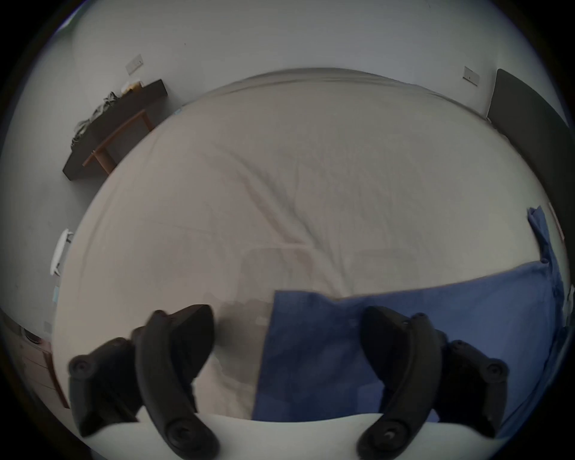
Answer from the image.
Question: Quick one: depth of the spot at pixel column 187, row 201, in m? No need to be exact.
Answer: 0.17m.

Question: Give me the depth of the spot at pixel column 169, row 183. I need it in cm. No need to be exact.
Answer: I'd estimate 20cm.

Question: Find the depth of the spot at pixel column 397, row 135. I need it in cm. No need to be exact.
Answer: Roughly 20cm from the viewpoint.

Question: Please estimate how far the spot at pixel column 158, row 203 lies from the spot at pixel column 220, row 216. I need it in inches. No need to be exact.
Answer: Straight line: 4in.

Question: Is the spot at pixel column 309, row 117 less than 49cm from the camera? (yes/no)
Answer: yes

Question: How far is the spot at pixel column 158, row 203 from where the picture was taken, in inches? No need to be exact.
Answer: 7in from the camera.

